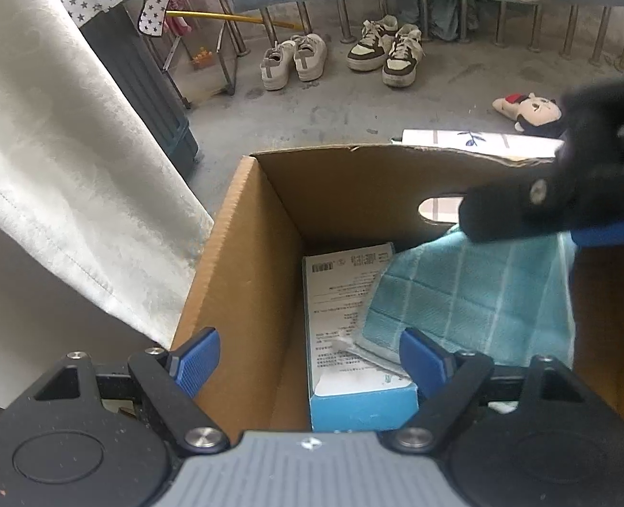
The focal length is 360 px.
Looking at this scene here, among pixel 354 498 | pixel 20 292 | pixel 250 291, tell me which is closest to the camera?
pixel 354 498

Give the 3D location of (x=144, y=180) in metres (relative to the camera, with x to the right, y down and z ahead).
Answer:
(-0.280, -0.121, 0.541)

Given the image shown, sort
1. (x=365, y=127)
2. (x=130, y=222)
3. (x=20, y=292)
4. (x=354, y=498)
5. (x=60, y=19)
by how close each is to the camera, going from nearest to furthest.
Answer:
(x=354, y=498)
(x=60, y=19)
(x=20, y=292)
(x=130, y=222)
(x=365, y=127)

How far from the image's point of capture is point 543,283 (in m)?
0.18

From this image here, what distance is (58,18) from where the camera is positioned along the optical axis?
0.945 feet

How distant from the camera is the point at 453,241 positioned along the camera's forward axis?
0.736ft

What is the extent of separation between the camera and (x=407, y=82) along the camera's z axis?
0.98m

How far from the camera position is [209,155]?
39.85 inches

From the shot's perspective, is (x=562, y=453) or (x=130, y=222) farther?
(x=130, y=222)

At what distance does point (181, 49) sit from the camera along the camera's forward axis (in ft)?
4.06

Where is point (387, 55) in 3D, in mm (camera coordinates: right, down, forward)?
(243, -635, 1003)

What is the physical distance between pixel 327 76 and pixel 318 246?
3.299 ft

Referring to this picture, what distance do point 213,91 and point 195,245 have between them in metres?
0.76

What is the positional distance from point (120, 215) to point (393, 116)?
2.525 ft

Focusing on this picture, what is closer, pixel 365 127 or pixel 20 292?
pixel 20 292

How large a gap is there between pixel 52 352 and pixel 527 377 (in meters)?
0.61

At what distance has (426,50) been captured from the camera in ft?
3.52

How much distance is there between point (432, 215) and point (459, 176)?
0.04 metres

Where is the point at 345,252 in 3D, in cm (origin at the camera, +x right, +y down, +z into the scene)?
(2.5, -0.1, 27.2)

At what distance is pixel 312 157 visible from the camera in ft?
0.69

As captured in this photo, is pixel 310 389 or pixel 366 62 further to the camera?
pixel 366 62

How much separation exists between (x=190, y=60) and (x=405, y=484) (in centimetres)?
154.1

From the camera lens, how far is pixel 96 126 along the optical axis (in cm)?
42.2
